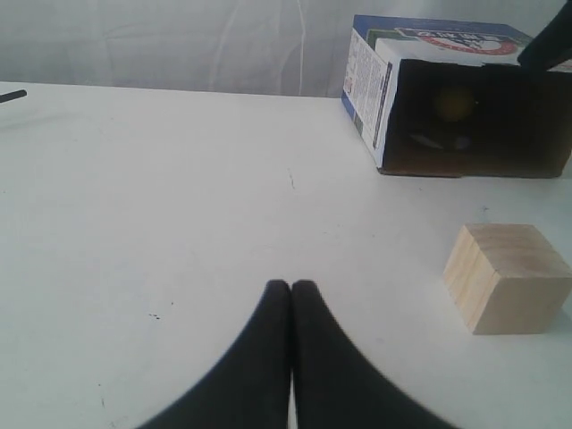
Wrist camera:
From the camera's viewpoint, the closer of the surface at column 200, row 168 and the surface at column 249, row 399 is the surface at column 249, row 399.
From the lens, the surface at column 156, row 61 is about 73.9 cm away.
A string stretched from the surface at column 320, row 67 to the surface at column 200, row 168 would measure 34.6 cm.
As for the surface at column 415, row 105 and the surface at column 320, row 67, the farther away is the surface at column 320, row 67.
